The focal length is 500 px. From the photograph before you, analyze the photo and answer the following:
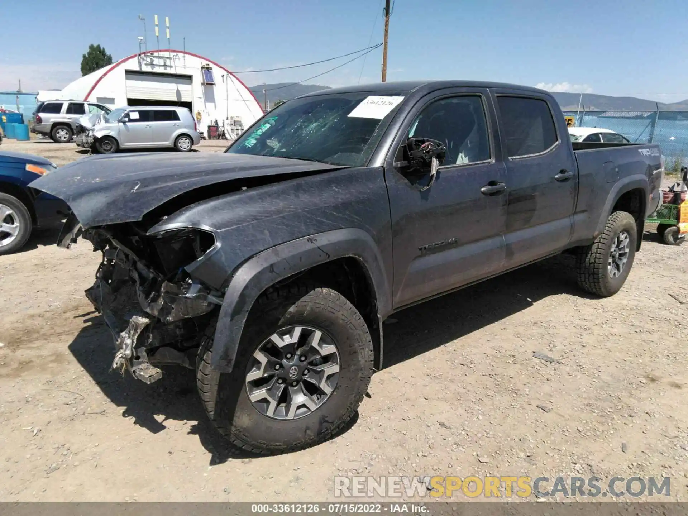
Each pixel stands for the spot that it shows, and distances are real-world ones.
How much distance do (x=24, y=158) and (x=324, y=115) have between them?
4.66 metres

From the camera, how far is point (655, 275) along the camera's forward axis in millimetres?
5934

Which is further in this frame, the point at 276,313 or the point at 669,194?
the point at 669,194

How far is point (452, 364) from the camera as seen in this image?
3756 millimetres

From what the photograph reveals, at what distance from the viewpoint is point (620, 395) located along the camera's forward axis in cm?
340

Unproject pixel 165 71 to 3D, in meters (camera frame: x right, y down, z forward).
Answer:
(-11.19, -11.71, 31.08)

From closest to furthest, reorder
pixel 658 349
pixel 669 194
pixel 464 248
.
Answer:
pixel 464 248, pixel 658 349, pixel 669 194

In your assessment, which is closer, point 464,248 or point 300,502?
point 300,502

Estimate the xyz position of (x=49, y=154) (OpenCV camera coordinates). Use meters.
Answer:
(-11.29, -3.97, 19.00)

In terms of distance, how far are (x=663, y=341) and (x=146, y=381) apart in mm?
4092

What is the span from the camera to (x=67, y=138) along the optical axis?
2419cm

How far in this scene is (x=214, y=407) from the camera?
245 cm

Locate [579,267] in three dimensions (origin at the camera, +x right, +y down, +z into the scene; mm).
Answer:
(2367, 92, 4977)

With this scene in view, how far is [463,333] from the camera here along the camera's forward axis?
4.30 meters

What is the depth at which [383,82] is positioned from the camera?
3.74 meters

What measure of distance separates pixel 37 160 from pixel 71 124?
20.4 metres

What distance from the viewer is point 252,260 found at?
2318 mm

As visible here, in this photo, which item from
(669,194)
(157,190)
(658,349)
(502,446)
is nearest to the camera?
(157,190)

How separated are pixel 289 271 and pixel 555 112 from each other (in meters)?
3.20

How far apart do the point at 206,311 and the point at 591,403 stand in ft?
8.51

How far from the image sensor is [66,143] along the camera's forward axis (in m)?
24.3

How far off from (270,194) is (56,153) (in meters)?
20.3

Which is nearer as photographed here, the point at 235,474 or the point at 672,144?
the point at 235,474
